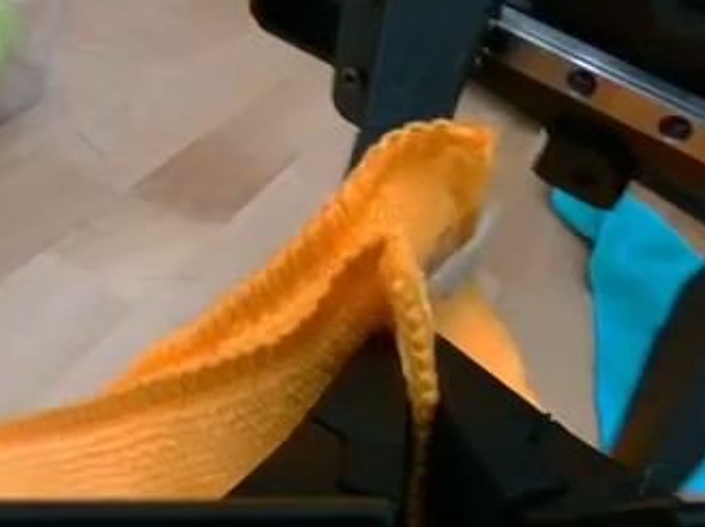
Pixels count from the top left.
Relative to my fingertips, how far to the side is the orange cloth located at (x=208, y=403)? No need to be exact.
3 cm left.
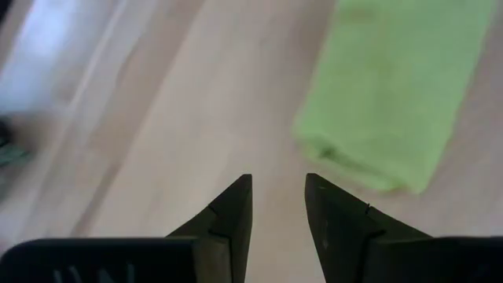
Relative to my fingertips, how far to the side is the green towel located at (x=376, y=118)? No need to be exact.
9 cm right.
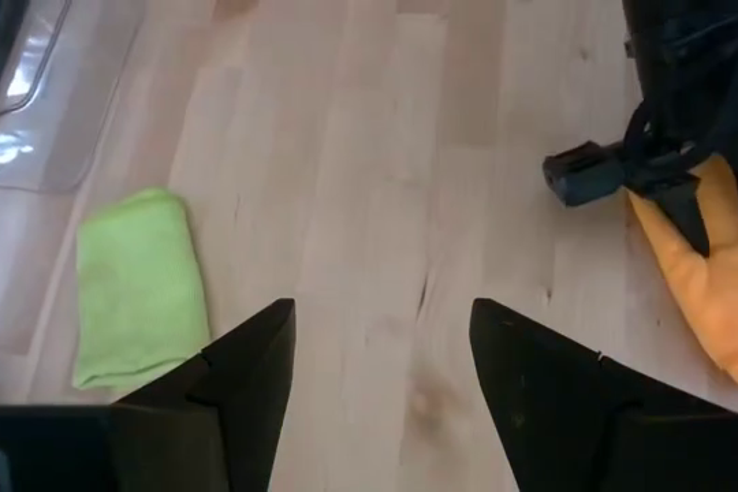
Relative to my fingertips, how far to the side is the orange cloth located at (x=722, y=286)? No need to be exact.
23 cm right.
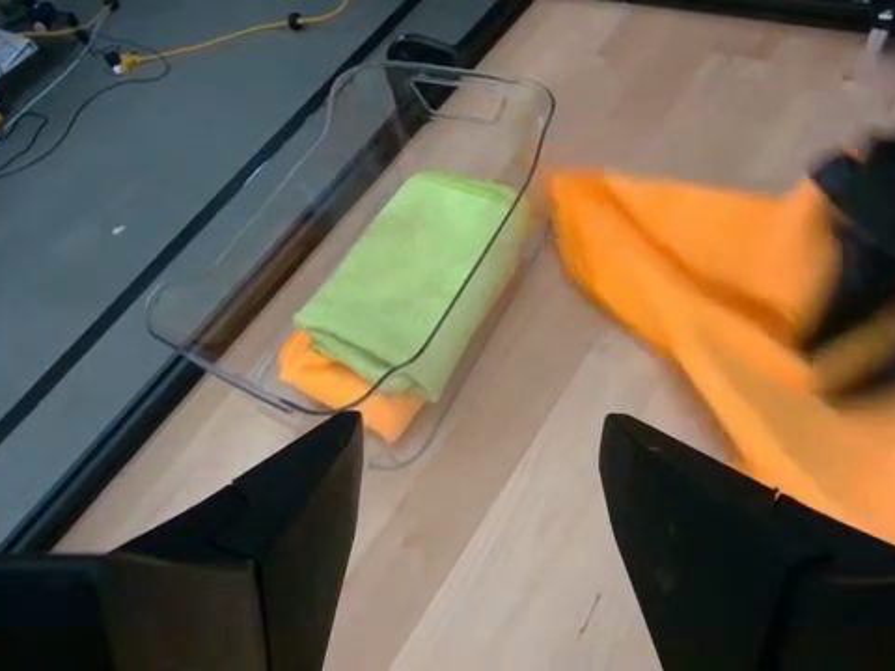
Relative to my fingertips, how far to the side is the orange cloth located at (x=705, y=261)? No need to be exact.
16 cm right.
